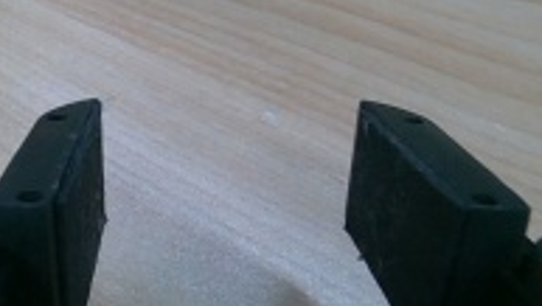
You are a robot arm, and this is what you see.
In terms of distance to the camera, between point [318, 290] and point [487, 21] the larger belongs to point [487, 21].
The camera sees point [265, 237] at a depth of 12.9 cm.
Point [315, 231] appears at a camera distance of 13.2 cm.
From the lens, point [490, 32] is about 17.5 cm away.
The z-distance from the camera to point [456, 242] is 7.7 cm.
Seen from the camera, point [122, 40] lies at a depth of 15.4 cm.
